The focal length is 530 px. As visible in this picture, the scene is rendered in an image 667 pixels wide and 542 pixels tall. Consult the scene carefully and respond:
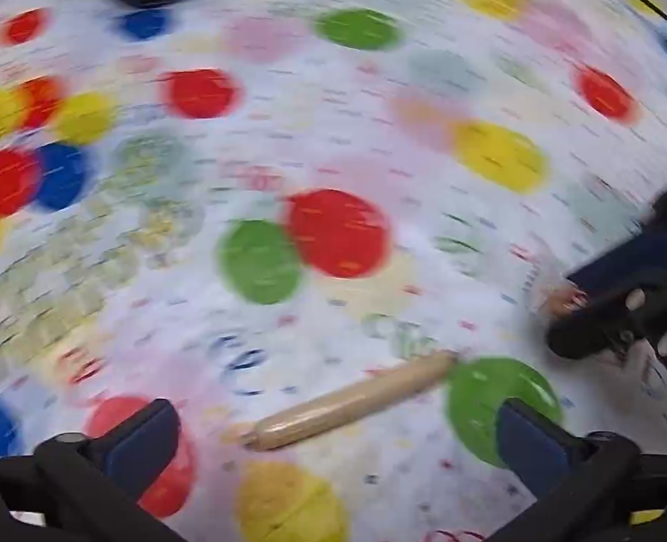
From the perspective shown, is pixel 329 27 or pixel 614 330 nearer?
pixel 614 330

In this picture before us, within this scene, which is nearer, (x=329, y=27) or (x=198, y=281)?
(x=198, y=281)

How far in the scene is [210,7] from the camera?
12.38 inches

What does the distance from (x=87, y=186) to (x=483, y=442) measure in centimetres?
22.3

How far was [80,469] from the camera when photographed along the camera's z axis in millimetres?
83

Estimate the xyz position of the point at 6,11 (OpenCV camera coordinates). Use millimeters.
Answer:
(-266, -212, 336)

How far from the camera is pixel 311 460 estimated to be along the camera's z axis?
19.4cm

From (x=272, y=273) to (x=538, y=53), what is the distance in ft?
0.69

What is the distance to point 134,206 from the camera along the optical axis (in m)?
0.24

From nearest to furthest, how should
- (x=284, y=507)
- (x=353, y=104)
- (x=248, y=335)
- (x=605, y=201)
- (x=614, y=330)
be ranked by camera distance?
(x=614, y=330), (x=284, y=507), (x=248, y=335), (x=605, y=201), (x=353, y=104)

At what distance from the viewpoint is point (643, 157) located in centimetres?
25.7

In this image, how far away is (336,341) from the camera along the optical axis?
0.21 metres

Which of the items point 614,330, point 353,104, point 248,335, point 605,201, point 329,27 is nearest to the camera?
point 614,330

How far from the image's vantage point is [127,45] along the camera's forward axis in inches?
11.82

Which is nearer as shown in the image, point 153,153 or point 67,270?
point 67,270

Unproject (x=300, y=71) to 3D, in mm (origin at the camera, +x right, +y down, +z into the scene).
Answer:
(-18, -111, 283)

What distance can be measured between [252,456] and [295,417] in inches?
0.91

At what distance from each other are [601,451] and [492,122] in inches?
8.34

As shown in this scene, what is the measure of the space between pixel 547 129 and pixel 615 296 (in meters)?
0.14

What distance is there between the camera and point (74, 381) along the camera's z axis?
20.6 cm

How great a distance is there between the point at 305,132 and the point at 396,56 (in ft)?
0.25

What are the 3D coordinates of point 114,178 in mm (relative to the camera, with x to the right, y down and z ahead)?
(-111, -47, 254)

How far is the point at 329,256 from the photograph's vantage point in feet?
0.76
